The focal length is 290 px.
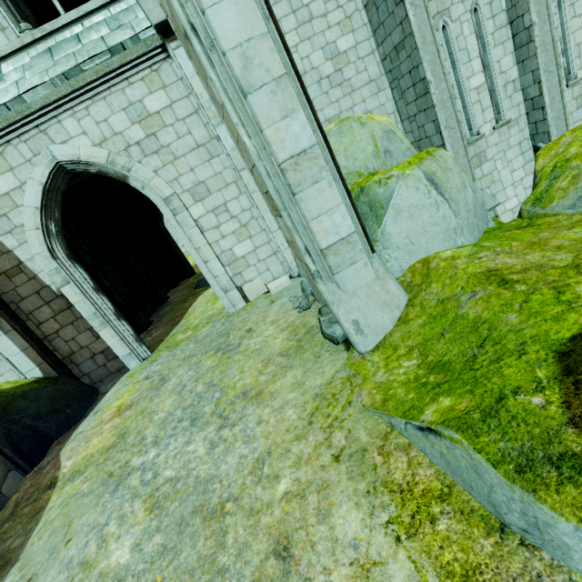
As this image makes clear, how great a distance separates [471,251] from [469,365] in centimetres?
178

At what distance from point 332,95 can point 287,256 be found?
4.90m

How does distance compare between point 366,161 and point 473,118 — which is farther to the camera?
point 473,118

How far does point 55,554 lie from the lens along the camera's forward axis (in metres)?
3.23

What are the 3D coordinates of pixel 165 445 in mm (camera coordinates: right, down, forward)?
(-1731, 2119, 4000)

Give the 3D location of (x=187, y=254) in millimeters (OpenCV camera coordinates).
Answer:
(-12403, -4426, 34969)

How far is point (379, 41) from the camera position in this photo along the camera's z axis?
786 centimetres

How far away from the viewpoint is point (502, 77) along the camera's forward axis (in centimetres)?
805

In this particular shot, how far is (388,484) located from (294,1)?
1038 centimetres

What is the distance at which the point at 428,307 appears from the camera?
10.9 ft

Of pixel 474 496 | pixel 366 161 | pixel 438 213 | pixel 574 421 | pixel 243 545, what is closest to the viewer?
pixel 574 421

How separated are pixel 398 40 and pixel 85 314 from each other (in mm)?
10291

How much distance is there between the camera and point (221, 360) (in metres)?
5.47

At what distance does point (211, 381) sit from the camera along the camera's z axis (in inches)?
195

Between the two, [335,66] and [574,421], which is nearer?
[574,421]

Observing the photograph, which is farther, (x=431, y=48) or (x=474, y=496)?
(x=431, y=48)

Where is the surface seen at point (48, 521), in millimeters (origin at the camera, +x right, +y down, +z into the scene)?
(-3159, 3005, 3793)

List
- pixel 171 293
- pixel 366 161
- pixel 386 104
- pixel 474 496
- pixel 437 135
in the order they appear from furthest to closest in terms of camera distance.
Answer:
pixel 171 293 → pixel 386 104 → pixel 437 135 → pixel 366 161 → pixel 474 496

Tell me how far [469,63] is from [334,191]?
25.8ft

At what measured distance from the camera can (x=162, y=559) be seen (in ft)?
8.36

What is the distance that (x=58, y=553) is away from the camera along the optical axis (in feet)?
10.5

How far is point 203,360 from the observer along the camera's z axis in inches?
233

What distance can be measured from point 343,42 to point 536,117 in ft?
19.2
